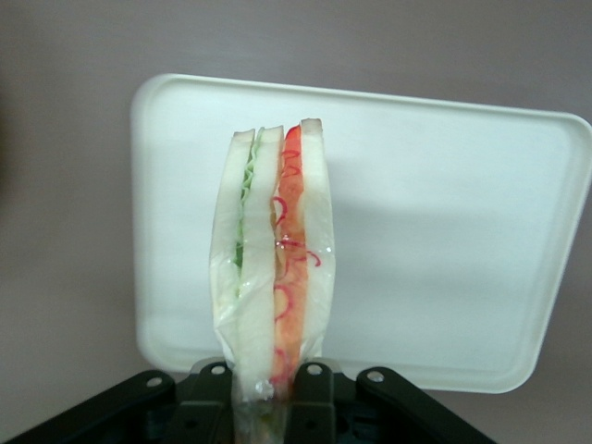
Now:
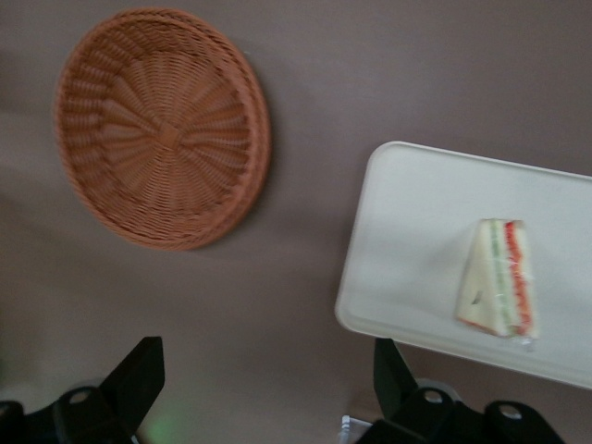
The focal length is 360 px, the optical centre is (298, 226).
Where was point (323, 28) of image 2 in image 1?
out of view
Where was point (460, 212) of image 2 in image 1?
hidden
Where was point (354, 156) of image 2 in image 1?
[121, 109]
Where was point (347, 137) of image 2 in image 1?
[103, 79]
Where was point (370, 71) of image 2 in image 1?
out of view
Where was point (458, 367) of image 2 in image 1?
hidden
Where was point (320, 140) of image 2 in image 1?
[62, 88]
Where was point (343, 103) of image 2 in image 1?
[83, 23]
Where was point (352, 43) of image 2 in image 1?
out of view
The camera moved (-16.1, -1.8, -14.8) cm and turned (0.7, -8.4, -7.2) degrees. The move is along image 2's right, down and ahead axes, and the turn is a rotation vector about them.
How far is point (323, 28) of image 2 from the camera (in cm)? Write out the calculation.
Same point in image 1: out of view, so can't triangulate
Estimated depth ≈ 43.4 cm
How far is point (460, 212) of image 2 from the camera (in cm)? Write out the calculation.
Same point in image 1: hidden, so can't triangulate
Estimated depth ≈ 45.4 cm
